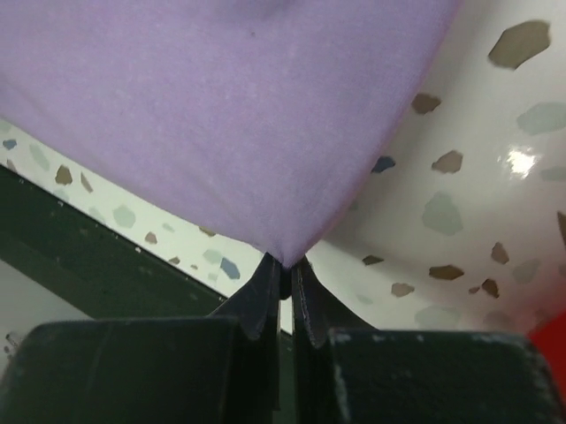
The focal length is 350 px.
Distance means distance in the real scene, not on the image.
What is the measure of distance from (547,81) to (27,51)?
0.219 metres

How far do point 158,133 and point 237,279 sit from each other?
3.79 inches

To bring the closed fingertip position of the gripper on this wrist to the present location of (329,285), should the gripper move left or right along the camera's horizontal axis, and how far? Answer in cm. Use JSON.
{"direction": "right", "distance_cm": 2.2}

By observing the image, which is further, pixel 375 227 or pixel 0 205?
pixel 0 205

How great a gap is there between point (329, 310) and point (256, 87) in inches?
3.50

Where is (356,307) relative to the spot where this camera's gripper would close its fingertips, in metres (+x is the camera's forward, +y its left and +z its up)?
(0.033, -0.036, -0.030)

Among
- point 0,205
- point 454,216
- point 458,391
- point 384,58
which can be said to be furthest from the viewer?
point 0,205

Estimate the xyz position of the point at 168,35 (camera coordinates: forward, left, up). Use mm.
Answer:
(136, 48, 72)

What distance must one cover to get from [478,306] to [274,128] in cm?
11.9

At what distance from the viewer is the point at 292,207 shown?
5.42 inches

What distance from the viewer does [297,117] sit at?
131mm

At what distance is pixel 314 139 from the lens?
5.19 inches

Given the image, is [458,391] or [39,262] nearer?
[458,391]

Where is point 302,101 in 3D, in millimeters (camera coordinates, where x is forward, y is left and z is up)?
(128, -5, 43)

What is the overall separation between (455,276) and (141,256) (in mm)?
190

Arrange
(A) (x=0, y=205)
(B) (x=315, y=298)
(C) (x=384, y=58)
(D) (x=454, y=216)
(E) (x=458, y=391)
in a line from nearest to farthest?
1. (E) (x=458, y=391)
2. (B) (x=315, y=298)
3. (C) (x=384, y=58)
4. (D) (x=454, y=216)
5. (A) (x=0, y=205)

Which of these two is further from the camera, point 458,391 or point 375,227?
point 375,227

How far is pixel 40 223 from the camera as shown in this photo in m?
0.260

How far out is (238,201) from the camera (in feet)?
0.477

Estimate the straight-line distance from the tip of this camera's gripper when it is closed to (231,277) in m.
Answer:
0.072

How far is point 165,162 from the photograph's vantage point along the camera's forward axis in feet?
0.510

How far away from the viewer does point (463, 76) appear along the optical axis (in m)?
0.114

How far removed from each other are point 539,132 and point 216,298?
0.187 meters

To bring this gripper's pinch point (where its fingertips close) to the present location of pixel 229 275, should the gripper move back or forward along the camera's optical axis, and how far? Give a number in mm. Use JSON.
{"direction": "forward", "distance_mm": 59}

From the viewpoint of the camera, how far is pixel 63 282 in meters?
0.286

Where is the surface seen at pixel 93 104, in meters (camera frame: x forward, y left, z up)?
(0.162, 0.093, 0.053)

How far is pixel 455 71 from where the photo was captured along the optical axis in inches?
4.50
